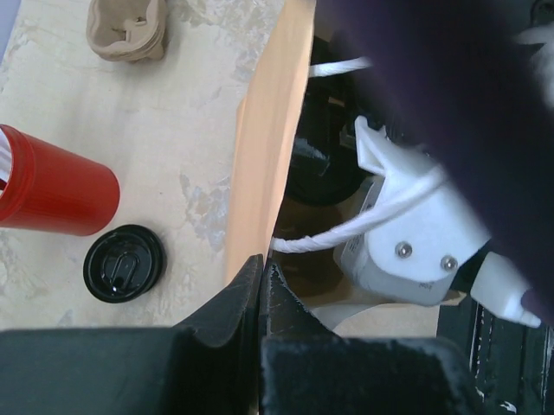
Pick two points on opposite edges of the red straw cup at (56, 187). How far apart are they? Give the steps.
Physical size ≈ 9.8 cm
Opposite edges: (51, 231), (61, 148)
Apparent size = √((61 − 51)² + (231 − 148)²) = 84 px
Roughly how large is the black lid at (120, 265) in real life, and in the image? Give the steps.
Physical size ≈ 9.8 cm
Opposite edges: (85, 283), (162, 245)
Apparent size = √((162 − 85)² + (283 − 245)²) = 86 px
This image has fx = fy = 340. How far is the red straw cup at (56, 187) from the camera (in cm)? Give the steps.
Depth = focal length × physical size ÷ apparent size = 340 × 9.8 ÷ 84 = 39.7 cm
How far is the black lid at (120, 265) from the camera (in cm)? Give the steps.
Depth = focal length × physical size ÷ apparent size = 340 × 9.8 ÷ 86 = 38.7 cm
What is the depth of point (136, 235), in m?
0.410
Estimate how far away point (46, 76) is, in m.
0.524
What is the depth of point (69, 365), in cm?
3.1
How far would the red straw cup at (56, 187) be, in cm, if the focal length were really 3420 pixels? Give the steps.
Depth = focal length × physical size ÷ apparent size = 3420 × 9.8 ÷ 84 = 399.0 cm
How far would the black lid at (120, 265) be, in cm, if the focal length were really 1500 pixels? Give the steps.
Depth = focal length × physical size ÷ apparent size = 1500 × 9.8 ÷ 86 = 170.9 cm
